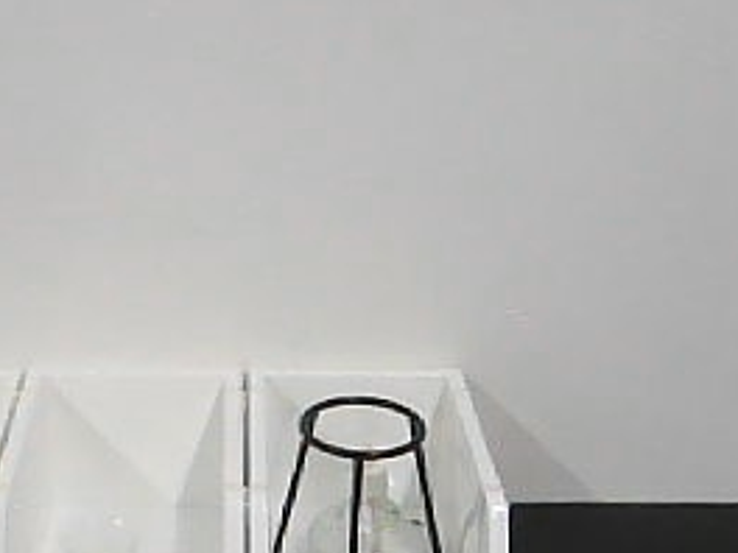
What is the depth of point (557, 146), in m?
0.922
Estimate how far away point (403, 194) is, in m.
0.936
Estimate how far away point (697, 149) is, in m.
0.927
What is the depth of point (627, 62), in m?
0.907
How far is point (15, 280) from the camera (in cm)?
96.0
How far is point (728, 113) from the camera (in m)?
0.923
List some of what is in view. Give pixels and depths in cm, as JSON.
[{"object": "small clear glass beaker", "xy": [102, 543], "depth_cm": 96.9}]
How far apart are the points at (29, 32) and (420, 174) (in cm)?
27.5
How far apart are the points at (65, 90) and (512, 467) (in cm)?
42.2
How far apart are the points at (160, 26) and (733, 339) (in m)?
0.462
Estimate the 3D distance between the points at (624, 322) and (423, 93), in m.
0.221
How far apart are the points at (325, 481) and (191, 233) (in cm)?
20.9
